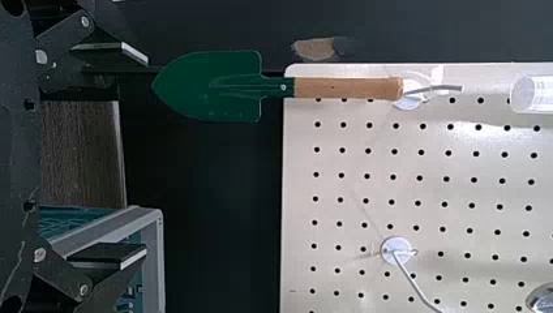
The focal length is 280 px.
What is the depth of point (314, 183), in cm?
32.7
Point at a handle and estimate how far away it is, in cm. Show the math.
Pixel: (361, 88)
Edges: (295, 88), (402, 88)
Span in the image = 402 - 295 = 107 px
Real span: about 9.3 cm
Depth = focal length * real span / span in the image = 280 * 9.3 / 107 = 24.3 cm
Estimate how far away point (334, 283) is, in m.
0.337
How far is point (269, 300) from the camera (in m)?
0.391
